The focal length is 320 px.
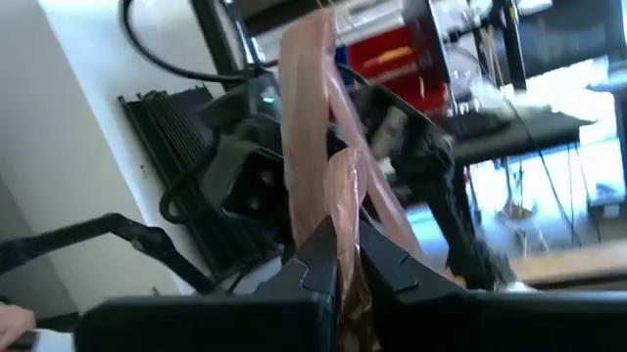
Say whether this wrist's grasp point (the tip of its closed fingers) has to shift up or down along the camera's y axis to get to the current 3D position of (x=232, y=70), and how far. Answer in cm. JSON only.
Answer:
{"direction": "up", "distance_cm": 23.1}

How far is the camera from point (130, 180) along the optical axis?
2.491 meters

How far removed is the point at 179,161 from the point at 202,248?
817 millimetres

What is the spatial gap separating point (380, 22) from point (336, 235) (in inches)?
108.63

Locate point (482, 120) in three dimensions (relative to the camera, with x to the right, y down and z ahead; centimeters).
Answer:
(58.2, -19.0, 108.3)

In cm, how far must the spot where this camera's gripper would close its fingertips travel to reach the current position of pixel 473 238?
57.6

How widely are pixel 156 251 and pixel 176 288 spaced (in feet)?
7.779

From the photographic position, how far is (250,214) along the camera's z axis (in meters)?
0.199

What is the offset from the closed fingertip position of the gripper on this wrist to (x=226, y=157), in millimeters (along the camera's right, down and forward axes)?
(-65, -30, 88)

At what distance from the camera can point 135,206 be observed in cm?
250.6

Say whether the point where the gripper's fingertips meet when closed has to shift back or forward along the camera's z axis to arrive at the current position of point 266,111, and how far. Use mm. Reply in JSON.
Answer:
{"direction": "forward", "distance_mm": 129}

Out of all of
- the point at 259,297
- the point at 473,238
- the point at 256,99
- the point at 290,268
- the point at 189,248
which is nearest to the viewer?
the point at 259,297

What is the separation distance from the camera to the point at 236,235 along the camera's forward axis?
297.0cm

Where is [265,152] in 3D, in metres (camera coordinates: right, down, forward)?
(-0.029, -0.014, 0.191)

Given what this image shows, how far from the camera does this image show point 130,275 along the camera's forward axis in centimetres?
278.6

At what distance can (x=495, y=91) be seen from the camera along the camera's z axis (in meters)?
1.269

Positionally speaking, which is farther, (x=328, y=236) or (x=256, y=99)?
(x=256, y=99)

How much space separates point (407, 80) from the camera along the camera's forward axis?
228.9cm

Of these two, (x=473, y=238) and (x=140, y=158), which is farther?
(x=140, y=158)

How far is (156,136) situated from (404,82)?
2102mm

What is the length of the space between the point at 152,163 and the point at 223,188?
2.853 m

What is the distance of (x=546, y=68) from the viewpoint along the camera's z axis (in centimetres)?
282.1

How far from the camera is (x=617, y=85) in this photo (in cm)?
185.2

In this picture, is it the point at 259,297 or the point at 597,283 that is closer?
the point at 259,297

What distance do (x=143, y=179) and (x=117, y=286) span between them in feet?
3.514

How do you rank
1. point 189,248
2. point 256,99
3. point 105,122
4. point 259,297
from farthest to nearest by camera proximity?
point 189,248, point 105,122, point 256,99, point 259,297

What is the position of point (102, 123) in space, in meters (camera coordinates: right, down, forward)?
(-1.600, -0.397, 2.380)
